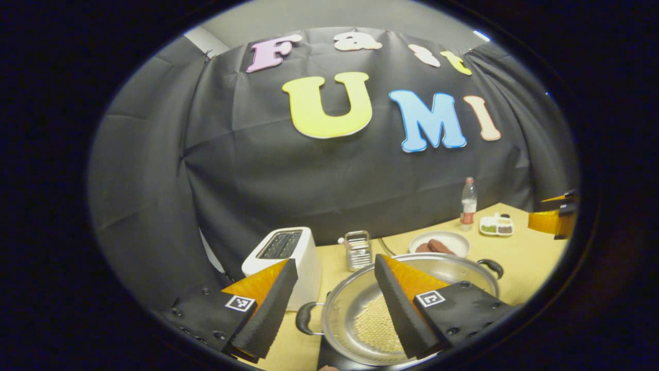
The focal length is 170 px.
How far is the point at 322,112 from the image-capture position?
0.54 meters

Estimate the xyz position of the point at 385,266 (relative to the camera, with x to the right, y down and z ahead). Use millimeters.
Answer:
(45, 71, 115)

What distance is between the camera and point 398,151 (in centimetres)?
55.9

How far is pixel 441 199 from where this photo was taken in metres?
0.58

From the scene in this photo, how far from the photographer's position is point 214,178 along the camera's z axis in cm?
55.9

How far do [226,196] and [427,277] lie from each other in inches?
27.56

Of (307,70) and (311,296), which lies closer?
(311,296)

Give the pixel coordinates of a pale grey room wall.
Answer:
(329, 15)

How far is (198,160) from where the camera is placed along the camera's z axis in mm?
539

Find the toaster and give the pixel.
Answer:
[286,255]

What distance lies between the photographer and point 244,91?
1.703ft

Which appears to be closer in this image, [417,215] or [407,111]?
[407,111]

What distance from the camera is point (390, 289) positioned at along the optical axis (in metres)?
0.08

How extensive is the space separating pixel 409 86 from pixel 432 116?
0.18m

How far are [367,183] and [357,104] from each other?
1.103 feet

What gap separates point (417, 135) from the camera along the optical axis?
0.55 metres

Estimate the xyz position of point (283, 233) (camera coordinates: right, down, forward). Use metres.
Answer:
(-0.126, 0.140, 0.425)

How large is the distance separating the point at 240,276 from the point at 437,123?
1.27 m
